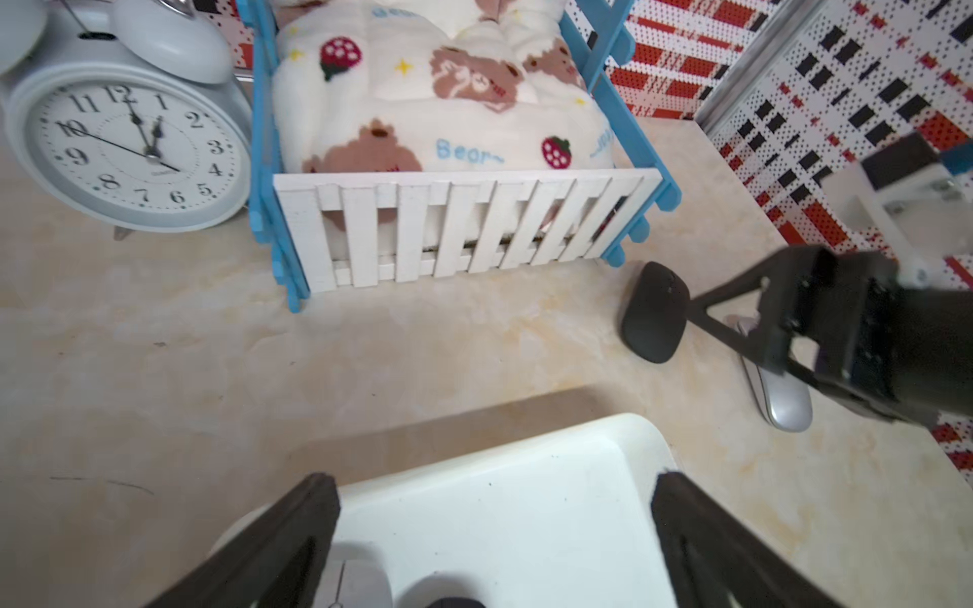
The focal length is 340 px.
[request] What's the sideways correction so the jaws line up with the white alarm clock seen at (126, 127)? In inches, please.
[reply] Probably 8.1 in left.
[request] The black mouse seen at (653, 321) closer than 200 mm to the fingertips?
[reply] no
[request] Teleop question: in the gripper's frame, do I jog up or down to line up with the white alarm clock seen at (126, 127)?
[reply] Move the gripper up.
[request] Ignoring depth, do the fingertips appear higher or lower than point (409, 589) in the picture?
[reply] In the picture, the fingertips appear higher than point (409, 589).
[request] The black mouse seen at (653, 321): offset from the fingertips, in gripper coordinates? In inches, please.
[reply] Move the gripper 6.2 in right, 3.0 in down and 8.7 in forward.
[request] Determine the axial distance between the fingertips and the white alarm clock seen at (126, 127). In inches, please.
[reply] Around 6.0 in forward.
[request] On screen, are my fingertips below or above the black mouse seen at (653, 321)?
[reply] In the photo, the fingertips are below the black mouse seen at (653, 321).
